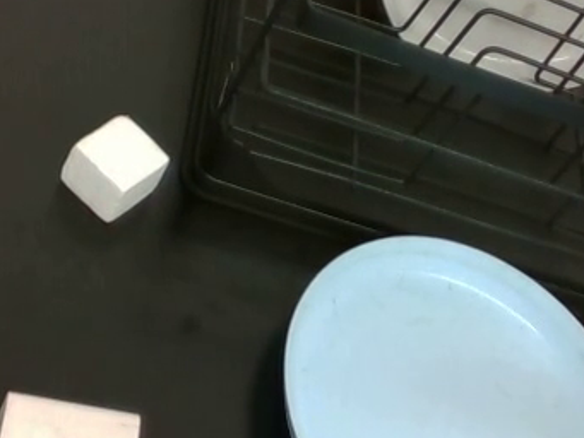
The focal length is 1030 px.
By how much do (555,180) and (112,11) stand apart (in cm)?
28.3

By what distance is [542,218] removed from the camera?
0.60 m

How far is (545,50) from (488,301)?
0.562 feet

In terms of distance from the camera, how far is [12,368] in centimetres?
44.0

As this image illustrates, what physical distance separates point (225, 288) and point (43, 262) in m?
0.09

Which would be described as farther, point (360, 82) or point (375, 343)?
point (360, 82)

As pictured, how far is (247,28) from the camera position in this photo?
0.59 m

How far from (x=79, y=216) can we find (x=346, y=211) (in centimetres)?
13.9

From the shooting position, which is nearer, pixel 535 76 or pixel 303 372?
pixel 303 372

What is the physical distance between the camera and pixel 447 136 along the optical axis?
2.043ft

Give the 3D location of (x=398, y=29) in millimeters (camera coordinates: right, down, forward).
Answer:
(63, -113, 619)

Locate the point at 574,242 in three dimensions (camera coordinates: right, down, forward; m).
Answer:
(0.164, 0.013, 0.602)

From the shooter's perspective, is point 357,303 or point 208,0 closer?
point 357,303

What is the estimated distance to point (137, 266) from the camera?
49.6 centimetres

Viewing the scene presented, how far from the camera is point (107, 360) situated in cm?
45.9

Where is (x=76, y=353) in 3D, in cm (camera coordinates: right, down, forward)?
(-9.5, 5.9, 45.6)

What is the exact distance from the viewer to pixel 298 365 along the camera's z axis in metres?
0.48

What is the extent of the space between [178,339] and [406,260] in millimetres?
135

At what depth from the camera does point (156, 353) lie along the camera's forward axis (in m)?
0.47

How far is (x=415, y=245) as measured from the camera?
546 mm

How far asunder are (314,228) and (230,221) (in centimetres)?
4.6
